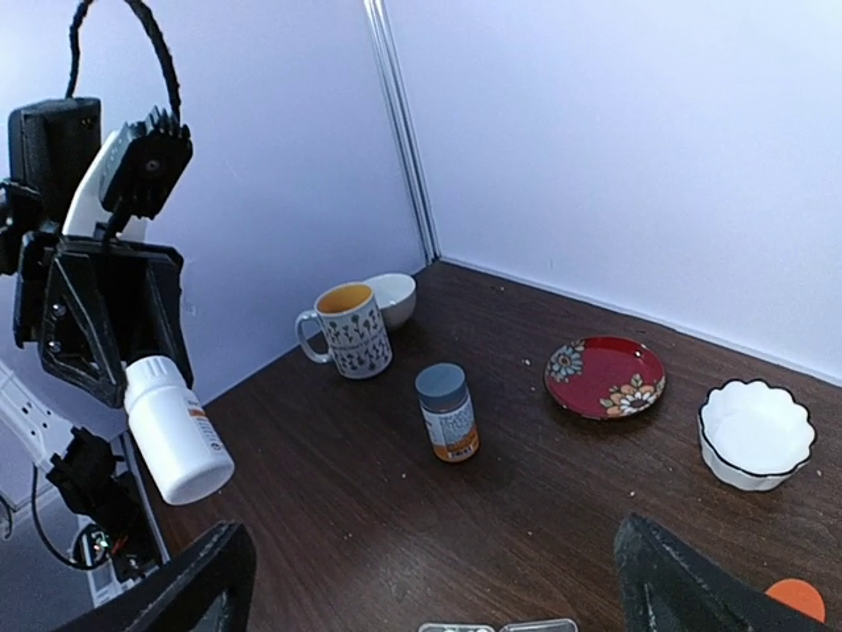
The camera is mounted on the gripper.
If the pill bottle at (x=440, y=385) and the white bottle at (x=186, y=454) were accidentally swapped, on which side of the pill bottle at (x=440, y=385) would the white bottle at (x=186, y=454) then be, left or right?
right
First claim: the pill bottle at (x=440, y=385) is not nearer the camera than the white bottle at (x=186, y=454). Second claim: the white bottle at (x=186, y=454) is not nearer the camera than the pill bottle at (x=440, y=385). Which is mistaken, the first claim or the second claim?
the second claim
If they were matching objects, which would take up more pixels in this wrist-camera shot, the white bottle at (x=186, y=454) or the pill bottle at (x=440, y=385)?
the white bottle
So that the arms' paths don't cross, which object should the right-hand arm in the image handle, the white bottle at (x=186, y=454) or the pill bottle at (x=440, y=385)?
the pill bottle
